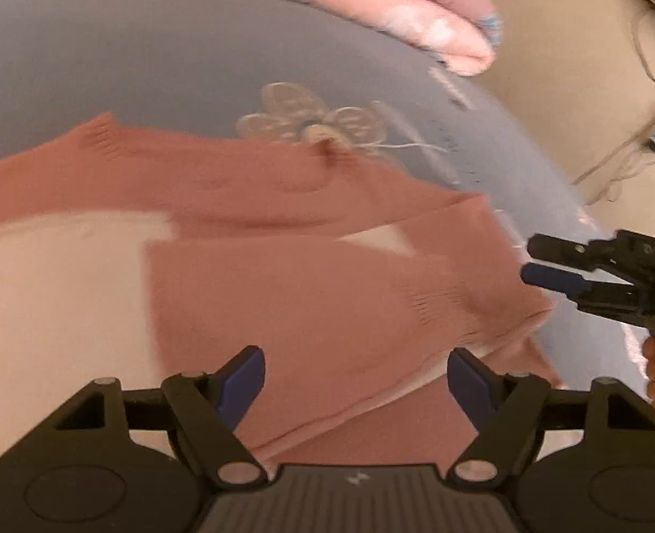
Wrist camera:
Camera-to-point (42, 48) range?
About 24 cm

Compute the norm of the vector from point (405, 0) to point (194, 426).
About 81 cm

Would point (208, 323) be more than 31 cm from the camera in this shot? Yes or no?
No

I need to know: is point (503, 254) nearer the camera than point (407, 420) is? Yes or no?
No

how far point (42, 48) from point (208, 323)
About 29 cm

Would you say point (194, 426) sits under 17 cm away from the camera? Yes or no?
Yes

